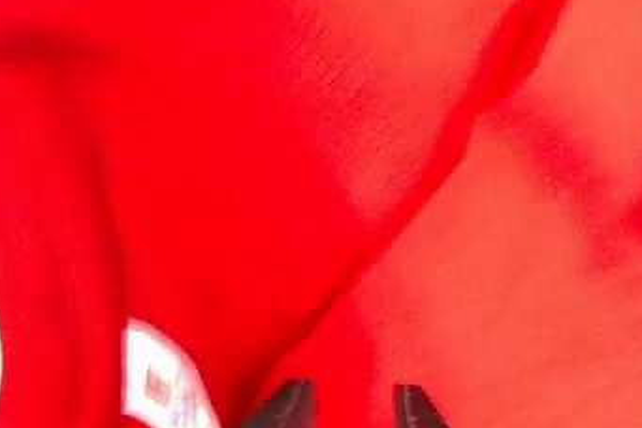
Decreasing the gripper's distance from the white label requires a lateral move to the left.
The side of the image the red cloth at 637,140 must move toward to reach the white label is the left.
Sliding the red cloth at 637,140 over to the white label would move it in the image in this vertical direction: down.
